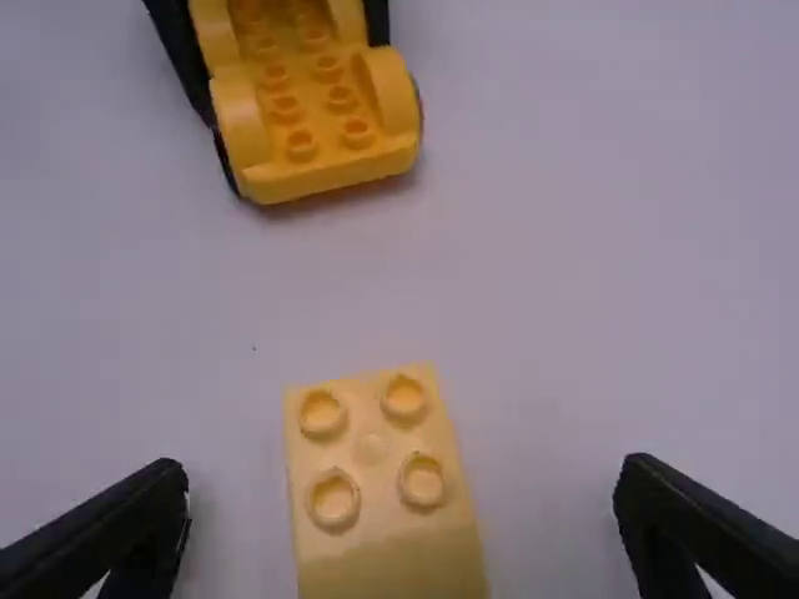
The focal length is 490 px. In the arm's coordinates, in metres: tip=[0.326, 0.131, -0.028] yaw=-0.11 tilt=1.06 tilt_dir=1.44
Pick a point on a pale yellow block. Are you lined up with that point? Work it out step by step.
Pale yellow block: pixel (376, 479)
Where the gripper would land if it went straight down: (404, 484)
Error right in the picture ≈ -0.005 m
Error up in the picture ≈ 0.000 m
Picture right, in the arm's axes = (cos(yaw), sin(yaw)) = (cos(-0.11), sin(-0.11)) = (0.994, -0.110)
Picture up, in the arm's axes = (-sin(yaw), cos(yaw)) = (0.110, 0.994)
Move = error right · picture right + error up · picture up = -0.005 · (0.994, -0.110) + 0.000 · (0.110, 0.994) = (-0.005, 0.001) m
Goal = tip + move = (0.326, 0.131) + (-0.005, 0.001) = (0.321, 0.132) m
Length of the move = √((-0.005)² + 0.001²) = 0.005 m
Lined up (within 0.02 m)? 0.005 < 0.02, so yes
